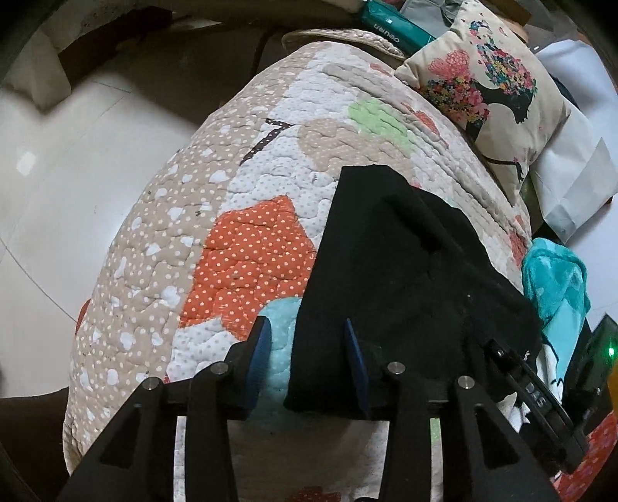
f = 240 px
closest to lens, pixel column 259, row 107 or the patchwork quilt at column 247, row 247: the patchwork quilt at column 247, row 247
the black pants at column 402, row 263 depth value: 153 mm
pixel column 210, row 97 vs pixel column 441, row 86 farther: pixel column 210, row 97
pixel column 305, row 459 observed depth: 111 mm
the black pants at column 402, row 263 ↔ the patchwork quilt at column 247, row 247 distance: 102 mm
